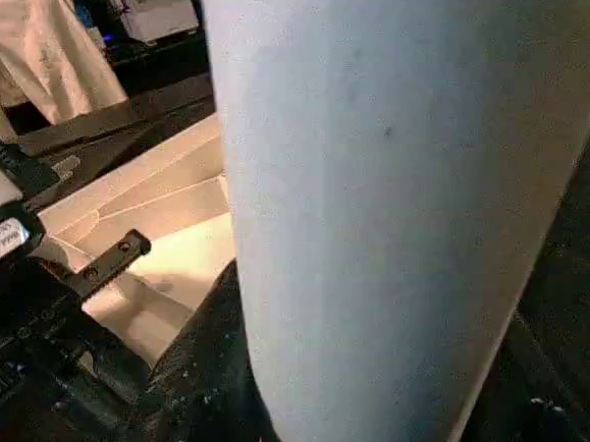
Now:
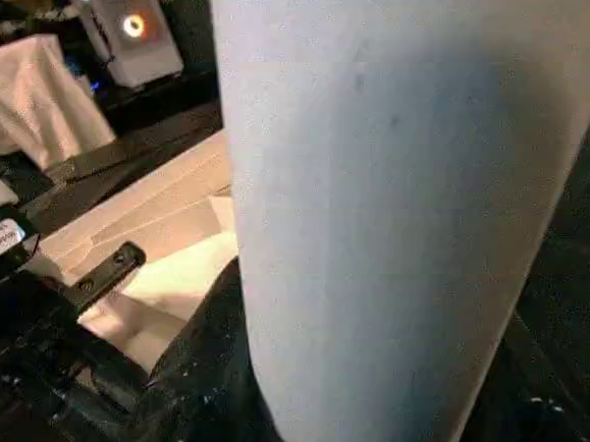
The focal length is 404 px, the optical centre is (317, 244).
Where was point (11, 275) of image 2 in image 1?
[13, 264]
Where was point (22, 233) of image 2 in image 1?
[26, 234]
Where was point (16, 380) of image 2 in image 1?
[20, 367]
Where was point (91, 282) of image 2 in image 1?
[95, 271]
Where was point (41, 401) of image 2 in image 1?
[43, 389]
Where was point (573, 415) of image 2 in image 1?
on the gripper
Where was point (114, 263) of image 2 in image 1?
[119, 251]
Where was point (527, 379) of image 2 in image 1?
on the gripper
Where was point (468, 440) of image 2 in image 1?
on the gripper
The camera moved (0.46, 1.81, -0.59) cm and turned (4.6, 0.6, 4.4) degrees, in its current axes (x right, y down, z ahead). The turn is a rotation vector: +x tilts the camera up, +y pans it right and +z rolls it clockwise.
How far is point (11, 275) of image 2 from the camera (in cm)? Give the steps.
Match in image 1: (13, 264)
Lens distortion: small
Corrected for the turn = (13, 264) rotated by (-4.6, -0.6, -4.4) degrees = (7, 321)
Shift in y = 321 - 275 = 46 px
Pixels from centre = 321 - 244 = 77 px
Depth = (focal length × move down - pixels from centre × move ahead) / shift = (404 × 1.81 - 77 × (-0.59)) / 46 = (731.24 - (-45.43)) / 46 = 776.67 / 46 = 16.9 cm
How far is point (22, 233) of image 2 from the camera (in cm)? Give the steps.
Match in image 1: (26, 234)
Lens distortion: small
Corrected for the turn = (26, 234) rotated by (-4.6, -0.6, -4.4) degrees = (20, 289)
Shift in y = 289 - 233 = 56 px
Pixels from centre = 289 - 244 = 45 px
Depth = (focal length × move down - pixels from centre × move ahead) / shift = (404 × 1.81 - 45 × (-0.59)) / 56 = (731.24 - (-26.55)) / 56 = 757.79 / 56 = 13.5 cm
